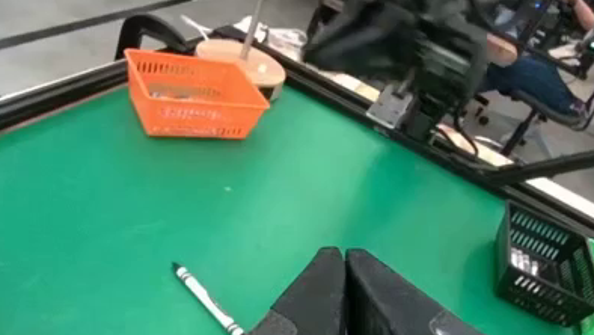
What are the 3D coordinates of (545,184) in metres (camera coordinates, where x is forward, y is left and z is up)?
(0.845, -0.432, -0.031)

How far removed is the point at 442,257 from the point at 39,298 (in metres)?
0.422

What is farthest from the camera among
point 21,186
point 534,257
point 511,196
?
point 511,196

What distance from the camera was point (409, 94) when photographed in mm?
774

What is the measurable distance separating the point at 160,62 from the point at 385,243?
35.2cm

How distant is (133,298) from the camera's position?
37.2cm

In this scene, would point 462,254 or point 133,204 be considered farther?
point 462,254

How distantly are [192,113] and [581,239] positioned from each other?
49.7 cm

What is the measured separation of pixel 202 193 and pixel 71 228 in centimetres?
14.0

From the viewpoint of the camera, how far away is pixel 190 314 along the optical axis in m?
0.378

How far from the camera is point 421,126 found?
0.780 meters

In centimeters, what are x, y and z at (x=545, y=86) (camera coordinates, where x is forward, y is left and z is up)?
(237.7, -120.8, 39.2)

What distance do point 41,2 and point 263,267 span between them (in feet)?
8.491

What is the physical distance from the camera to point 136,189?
47.7cm

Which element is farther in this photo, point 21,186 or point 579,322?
point 579,322

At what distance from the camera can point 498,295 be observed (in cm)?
53.5

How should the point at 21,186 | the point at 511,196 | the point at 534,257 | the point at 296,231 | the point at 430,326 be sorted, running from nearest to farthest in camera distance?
the point at 430,326, the point at 21,186, the point at 296,231, the point at 534,257, the point at 511,196

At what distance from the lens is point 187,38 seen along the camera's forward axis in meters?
0.753

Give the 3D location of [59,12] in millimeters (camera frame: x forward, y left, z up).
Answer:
(2485, 1201, 779)

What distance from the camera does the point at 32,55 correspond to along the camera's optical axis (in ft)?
6.711

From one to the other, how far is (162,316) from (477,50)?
32.6 centimetres

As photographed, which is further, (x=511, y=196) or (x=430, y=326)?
(x=511, y=196)

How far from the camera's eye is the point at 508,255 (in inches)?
20.49
